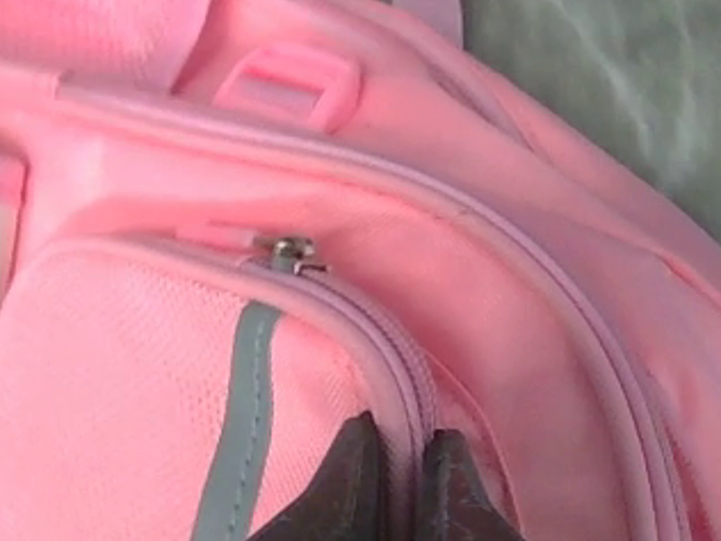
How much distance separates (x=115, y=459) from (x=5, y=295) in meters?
0.045

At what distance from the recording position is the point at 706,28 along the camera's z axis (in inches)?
12.37

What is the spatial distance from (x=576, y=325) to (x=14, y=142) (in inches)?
5.51

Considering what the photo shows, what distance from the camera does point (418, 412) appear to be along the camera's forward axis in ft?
0.444

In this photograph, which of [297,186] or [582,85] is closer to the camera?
[297,186]

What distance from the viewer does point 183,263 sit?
0.587ft

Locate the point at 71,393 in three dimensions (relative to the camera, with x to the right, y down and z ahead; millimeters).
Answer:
(-58, 25, 185)

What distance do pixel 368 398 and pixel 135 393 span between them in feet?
0.194

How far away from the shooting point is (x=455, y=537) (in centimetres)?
9.2

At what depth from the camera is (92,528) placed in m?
0.182

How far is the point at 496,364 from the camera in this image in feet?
0.520

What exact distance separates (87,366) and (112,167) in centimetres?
4.9

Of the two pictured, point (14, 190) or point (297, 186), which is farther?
point (14, 190)

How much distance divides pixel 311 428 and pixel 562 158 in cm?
11.6

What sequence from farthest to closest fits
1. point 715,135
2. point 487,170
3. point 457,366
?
point 715,135 > point 487,170 > point 457,366

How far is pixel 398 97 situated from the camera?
22.6cm

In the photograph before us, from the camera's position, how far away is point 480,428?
15.2 centimetres

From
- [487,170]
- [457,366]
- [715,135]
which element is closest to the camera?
[457,366]

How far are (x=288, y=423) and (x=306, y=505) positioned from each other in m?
0.057

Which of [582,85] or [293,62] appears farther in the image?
[582,85]

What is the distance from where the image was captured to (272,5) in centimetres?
23.8

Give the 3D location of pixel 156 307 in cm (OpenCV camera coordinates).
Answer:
(-3.9, 0.7, 17.9)

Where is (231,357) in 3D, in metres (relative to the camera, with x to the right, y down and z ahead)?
(-0.024, 0.016, 0.170)
